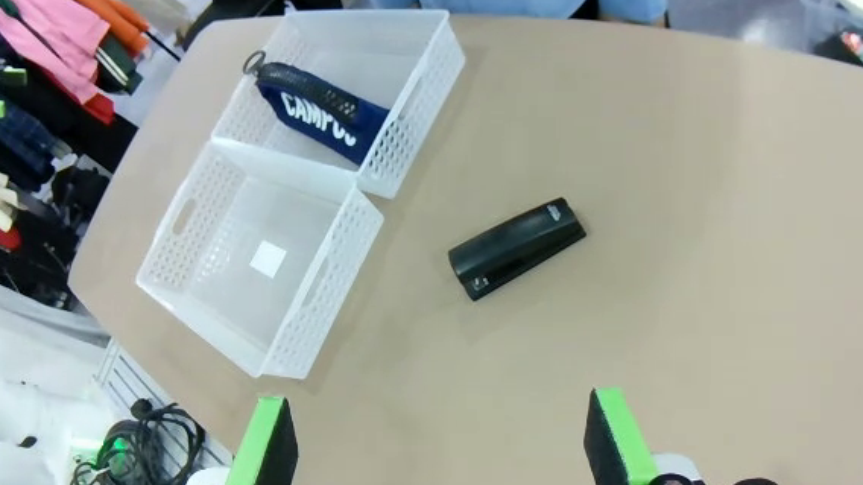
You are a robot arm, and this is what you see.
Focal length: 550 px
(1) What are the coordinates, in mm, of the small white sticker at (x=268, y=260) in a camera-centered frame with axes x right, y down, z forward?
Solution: -198, 13, 646
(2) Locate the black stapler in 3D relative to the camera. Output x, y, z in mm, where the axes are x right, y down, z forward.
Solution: 52, 6, 458
